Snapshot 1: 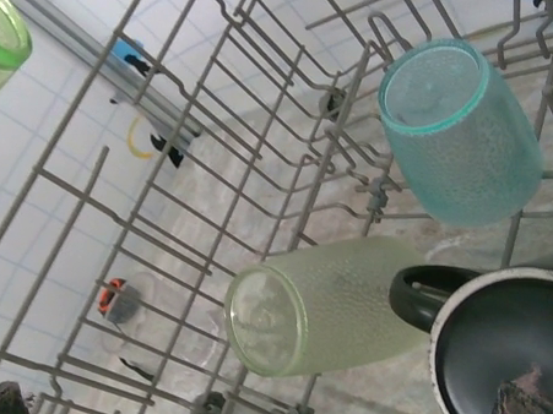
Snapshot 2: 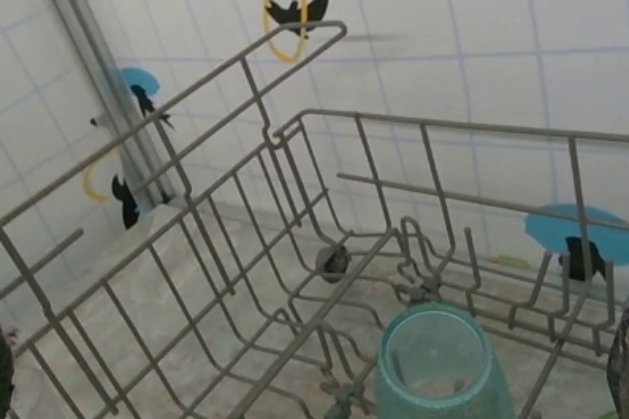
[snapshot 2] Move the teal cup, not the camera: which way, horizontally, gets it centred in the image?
left

